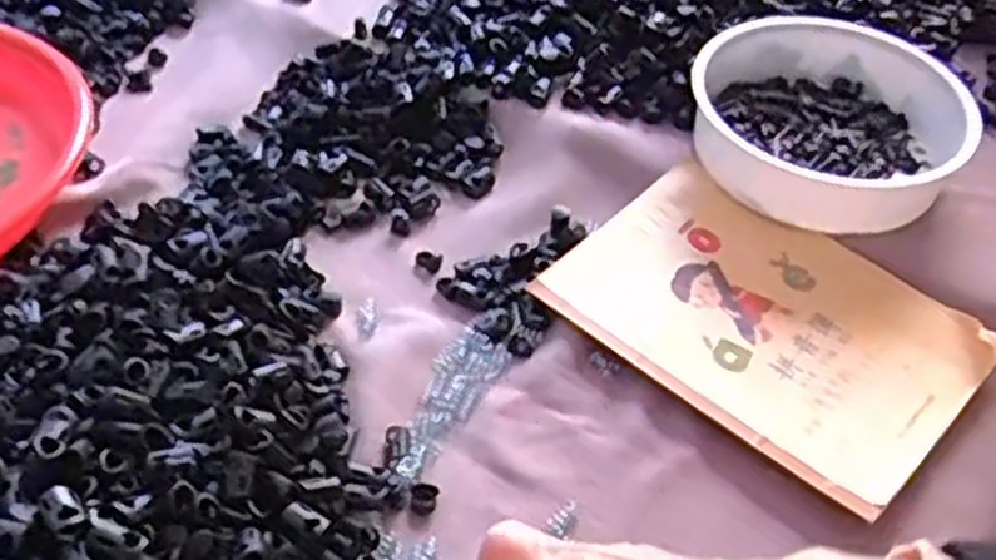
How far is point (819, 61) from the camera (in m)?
0.565
